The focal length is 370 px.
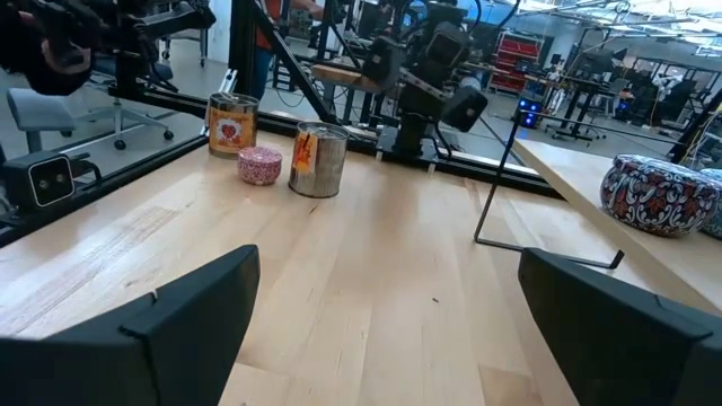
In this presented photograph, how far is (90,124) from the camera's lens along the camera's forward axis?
2651 mm

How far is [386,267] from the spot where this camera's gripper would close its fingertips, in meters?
0.30

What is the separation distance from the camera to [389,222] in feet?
1.65

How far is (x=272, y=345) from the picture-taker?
279 mm

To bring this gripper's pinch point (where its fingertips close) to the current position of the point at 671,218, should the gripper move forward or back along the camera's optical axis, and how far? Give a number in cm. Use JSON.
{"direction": "forward", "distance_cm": 11.7}

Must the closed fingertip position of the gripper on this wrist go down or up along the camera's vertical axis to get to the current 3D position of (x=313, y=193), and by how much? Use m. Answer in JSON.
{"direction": "up", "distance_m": 0.033}

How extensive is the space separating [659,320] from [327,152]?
17.75 inches

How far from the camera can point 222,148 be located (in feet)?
1.91

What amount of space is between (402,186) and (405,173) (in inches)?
2.89

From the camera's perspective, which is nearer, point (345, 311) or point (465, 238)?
point (345, 311)

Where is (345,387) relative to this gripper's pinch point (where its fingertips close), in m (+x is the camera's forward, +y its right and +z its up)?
(0.151, -0.020, -0.113)

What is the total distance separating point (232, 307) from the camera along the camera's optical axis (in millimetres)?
89

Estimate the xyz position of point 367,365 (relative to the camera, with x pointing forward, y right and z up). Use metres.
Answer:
(0.281, 0.006, -0.125)

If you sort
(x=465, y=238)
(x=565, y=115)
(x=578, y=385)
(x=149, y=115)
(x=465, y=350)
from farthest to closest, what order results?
(x=565, y=115) → (x=149, y=115) → (x=465, y=238) → (x=465, y=350) → (x=578, y=385)

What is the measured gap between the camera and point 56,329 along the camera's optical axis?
10.01 inches

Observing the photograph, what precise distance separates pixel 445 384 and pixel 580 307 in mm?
229

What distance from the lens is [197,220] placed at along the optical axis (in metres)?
0.41

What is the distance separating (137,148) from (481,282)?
8.528ft

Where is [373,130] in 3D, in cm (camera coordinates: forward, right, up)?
(84.4, 3.5, 16.8)

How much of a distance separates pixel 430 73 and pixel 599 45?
3741 mm

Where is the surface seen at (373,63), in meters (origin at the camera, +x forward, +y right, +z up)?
(0.550, 0.023, 0.210)

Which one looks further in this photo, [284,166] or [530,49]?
[530,49]

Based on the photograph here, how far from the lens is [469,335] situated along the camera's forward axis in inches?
13.14

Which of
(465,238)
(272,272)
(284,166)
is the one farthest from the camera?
(284,166)

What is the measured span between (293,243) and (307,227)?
0.04 m

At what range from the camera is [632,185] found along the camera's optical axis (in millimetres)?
233

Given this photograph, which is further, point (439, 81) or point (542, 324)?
point (439, 81)
